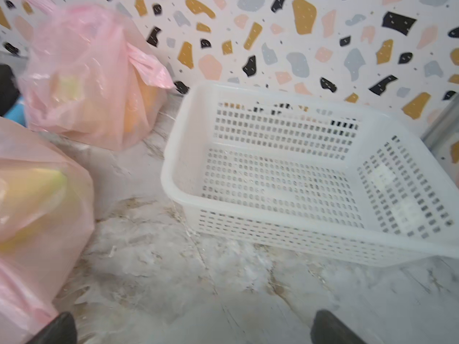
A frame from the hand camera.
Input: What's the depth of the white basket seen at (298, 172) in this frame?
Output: 435 millimetres
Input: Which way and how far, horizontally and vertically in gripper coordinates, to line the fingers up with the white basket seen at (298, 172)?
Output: 181 millimetres right and 87 millimetres down
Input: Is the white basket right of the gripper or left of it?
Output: right
